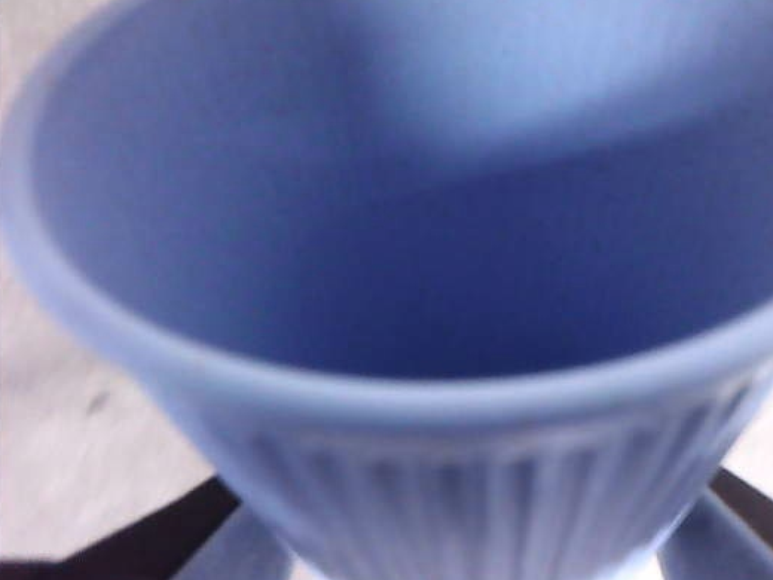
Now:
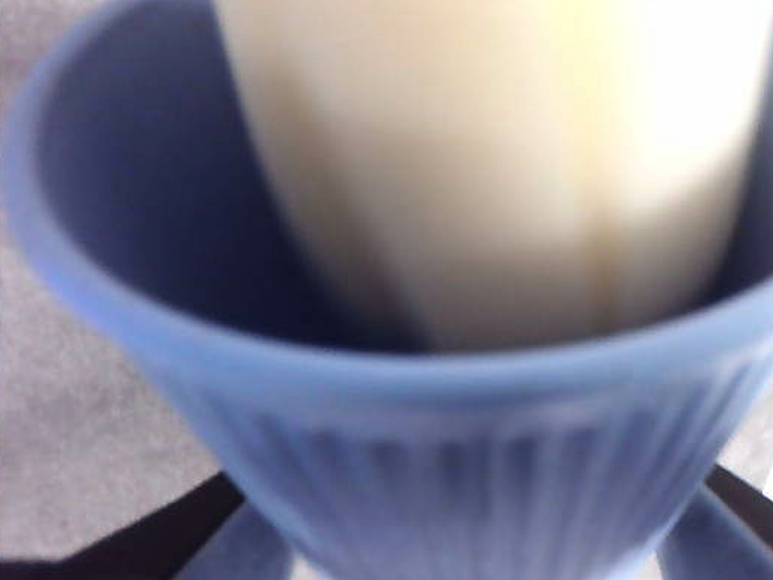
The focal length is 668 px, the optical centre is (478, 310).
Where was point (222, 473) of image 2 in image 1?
on the gripper
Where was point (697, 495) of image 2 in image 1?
on the gripper
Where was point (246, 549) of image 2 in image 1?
on the gripper
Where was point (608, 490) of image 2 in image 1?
moved
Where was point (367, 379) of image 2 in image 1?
moved
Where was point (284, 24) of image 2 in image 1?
out of view
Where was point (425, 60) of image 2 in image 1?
out of view
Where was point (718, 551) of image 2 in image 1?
on the gripper
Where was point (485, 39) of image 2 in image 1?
out of view
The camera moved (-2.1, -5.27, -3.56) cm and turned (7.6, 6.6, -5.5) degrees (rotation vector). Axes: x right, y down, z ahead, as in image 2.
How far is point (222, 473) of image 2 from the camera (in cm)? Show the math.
Match in image 1: it moves with the camera, so can't triangulate
Estimated depth ~ 10.3 cm
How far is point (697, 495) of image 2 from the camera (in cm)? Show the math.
Match in image 1: it moves with the camera, so can't triangulate
Estimated depth ~ 10.2 cm
